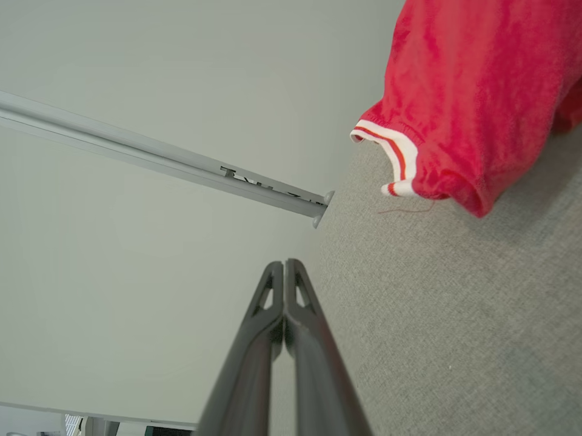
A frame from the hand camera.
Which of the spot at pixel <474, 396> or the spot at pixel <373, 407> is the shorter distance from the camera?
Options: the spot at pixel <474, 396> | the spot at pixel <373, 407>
the spot at pixel <474, 396>
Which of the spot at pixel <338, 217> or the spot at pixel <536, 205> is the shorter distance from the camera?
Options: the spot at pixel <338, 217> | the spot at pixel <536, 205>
the spot at pixel <536, 205>
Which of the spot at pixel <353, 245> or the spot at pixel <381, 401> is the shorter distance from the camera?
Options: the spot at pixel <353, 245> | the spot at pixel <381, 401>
the spot at pixel <381, 401>
